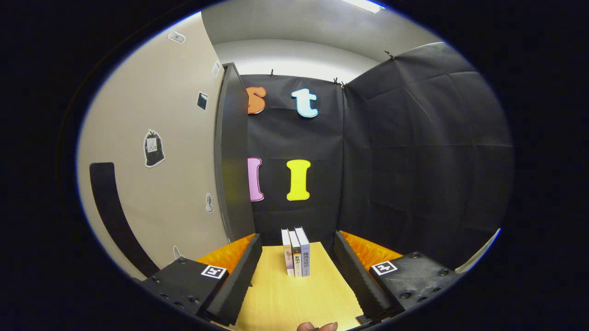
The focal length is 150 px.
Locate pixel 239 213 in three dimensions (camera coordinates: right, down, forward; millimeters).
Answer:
(-186, 166, 453)

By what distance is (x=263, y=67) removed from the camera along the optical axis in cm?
90.3

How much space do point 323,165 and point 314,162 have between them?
67 millimetres

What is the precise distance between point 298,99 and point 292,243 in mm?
989

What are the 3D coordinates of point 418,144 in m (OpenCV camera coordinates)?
(0.534, -0.121, 0.477)

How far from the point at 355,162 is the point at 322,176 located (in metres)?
0.253

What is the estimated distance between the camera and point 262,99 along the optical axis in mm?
891

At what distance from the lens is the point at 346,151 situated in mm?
1027

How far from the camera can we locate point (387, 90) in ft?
1.955

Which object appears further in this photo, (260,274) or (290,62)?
(290,62)

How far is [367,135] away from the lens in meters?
0.811

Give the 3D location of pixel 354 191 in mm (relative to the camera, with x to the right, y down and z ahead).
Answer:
(389, 165, 929)

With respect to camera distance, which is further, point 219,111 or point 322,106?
point 322,106

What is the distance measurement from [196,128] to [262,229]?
0.914 metres

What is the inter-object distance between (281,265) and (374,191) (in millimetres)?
665

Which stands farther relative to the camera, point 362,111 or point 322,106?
point 322,106

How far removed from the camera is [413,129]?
0.495 m

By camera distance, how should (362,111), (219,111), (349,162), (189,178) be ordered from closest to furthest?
(189,178) < (219,111) < (362,111) < (349,162)

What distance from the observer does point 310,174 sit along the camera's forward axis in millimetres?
1001

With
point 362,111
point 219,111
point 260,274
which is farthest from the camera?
point 362,111

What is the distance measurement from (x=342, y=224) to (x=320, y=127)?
0.822m

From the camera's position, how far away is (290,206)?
0.984 metres

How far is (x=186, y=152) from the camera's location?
21.6cm
